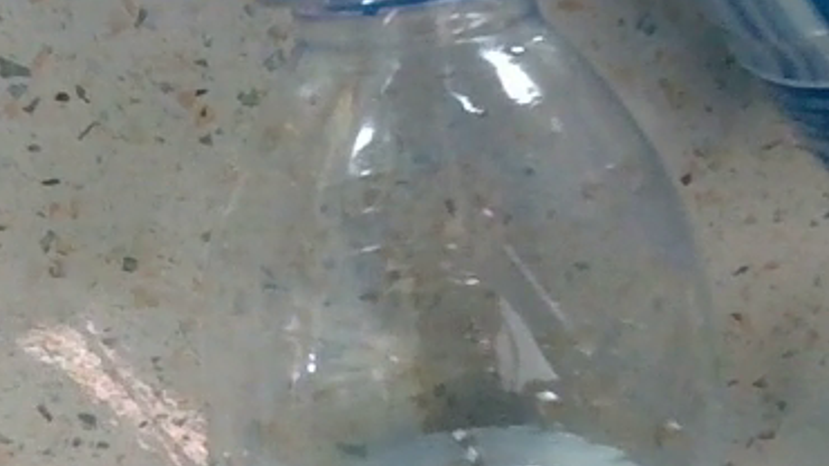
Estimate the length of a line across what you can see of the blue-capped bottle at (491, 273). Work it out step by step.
Physical size ≈ 7.8 cm
Edge pixels: (225, 273), (697, 273)
Apparent size = 697 − 225 = 472 px
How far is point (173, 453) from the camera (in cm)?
14.0
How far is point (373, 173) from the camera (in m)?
0.127
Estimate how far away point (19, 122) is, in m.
0.117
